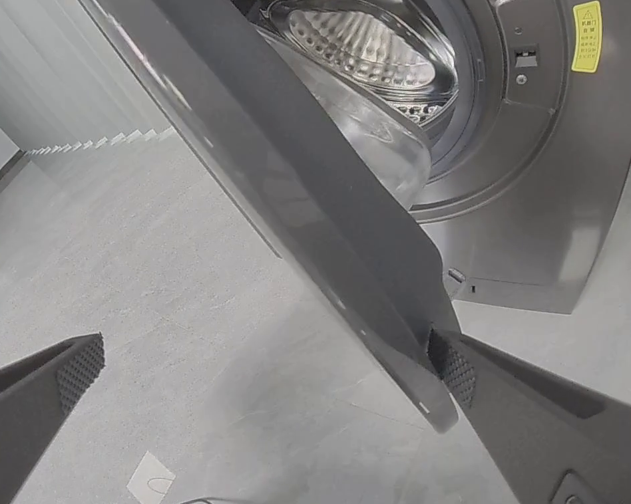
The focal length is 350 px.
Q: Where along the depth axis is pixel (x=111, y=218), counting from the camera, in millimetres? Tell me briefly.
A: In camera coordinates, pixel (x=111, y=218) has a depth of 1262 mm.
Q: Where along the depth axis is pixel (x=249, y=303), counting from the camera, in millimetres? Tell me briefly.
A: In camera coordinates, pixel (x=249, y=303) has a depth of 792 mm.
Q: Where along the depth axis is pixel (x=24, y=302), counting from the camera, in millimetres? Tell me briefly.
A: In camera coordinates, pixel (x=24, y=302) has a depth of 1154 mm.
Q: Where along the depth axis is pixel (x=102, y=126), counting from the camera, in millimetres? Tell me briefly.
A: In camera coordinates, pixel (x=102, y=126) has a depth of 1658 mm.
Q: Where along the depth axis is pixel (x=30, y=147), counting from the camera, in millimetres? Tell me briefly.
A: In camera coordinates, pixel (x=30, y=147) has a depth of 2379 mm.
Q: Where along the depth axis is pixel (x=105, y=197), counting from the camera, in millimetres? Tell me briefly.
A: In camera coordinates, pixel (x=105, y=197) has a depth of 1393 mm.
